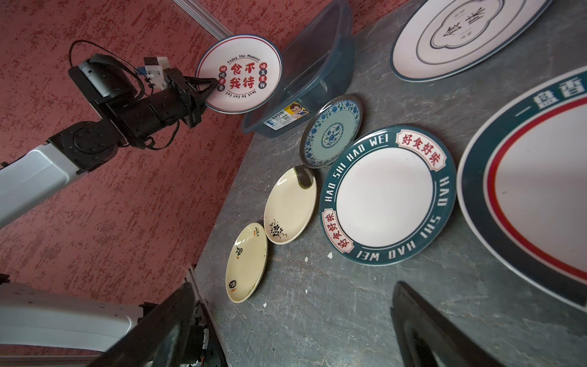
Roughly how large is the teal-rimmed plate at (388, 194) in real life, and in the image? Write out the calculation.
Actual size ~ 17.5 cm
Edge pixels: (344, 150), (433, 240)
Apparent size = sqrt((433 - 344)**2 + (240 - 150)**2) = 127 px
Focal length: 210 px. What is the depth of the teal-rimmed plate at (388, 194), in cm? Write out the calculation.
Depth = focal length * actual size / apparent size = 210 * 17.5 / 127 = 28.9 cm
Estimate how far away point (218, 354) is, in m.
0.393
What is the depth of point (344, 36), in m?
0.388
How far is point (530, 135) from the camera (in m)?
0.187
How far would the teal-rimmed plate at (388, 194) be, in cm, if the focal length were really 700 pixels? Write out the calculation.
Depth = focal length * actual size / apparent size = 700 * 17.5 / 127 = 96.5 cm
